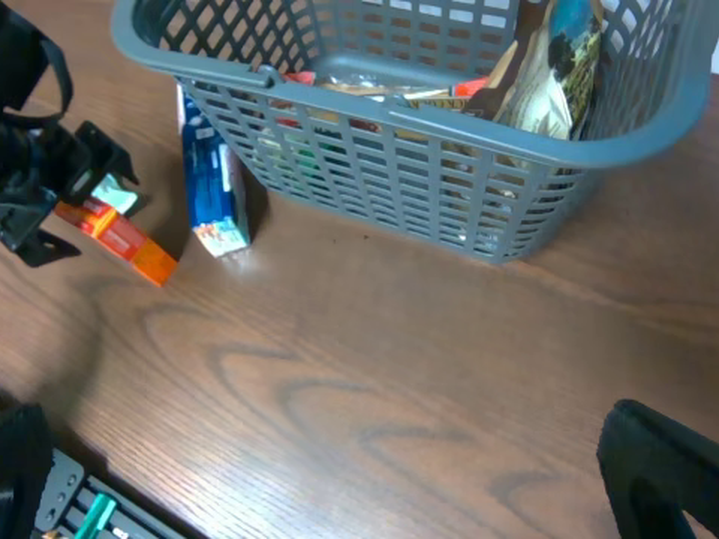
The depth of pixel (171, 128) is 69 centimetres.
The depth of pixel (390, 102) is 32 centimetres.
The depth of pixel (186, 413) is 53 centimetres.
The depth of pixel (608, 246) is 55 centimetres.
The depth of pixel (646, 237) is 55 centimetres.
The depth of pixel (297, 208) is 61 centimetres.
